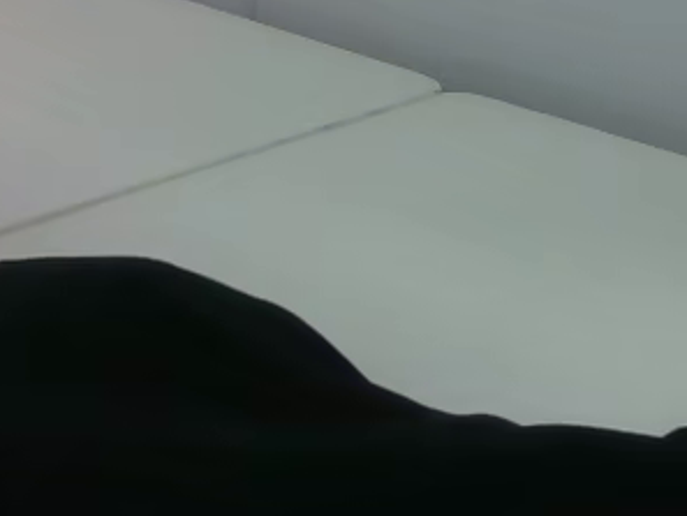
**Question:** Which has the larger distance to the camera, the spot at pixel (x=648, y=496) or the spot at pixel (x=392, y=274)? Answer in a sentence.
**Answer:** In terms of distance to the camera, between the spot at pixel (x=648, y=496) and the spot at pixel (x=392, y=274) the larger belongs to the spot at pixel (x=392, y=274).

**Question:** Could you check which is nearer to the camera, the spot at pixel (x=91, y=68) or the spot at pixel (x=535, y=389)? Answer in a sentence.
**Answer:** Checking the spot at pixel (x=91, y=68) against the spot at pixel (x=535, y=389), the one with less depth is the spot at pixel (x=535, y=389).

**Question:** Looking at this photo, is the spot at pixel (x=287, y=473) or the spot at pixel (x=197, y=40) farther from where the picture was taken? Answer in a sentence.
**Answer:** Checking the spot at pixel (x=287, y=473) against the spot at pixel (x=197, y=40), the farther from the camera turns out to be the spot at pixel (x=197, y=40).

